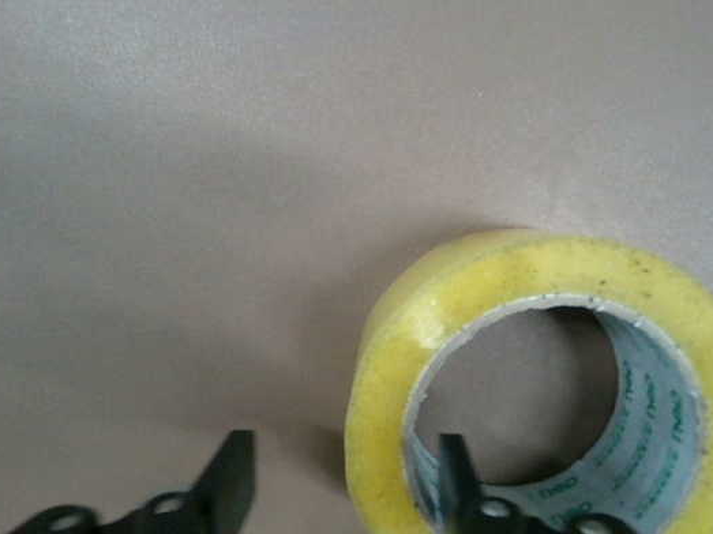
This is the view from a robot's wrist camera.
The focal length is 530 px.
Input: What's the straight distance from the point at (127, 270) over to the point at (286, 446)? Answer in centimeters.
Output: 8.1 centimeters.
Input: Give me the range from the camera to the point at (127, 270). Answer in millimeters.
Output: 180 millimeters.
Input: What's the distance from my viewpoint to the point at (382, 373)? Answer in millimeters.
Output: 129 millimeters.
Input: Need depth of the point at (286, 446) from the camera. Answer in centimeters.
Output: 18.5 centimeters.
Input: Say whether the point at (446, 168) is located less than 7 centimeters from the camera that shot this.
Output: No.
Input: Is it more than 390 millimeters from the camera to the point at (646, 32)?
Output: No.
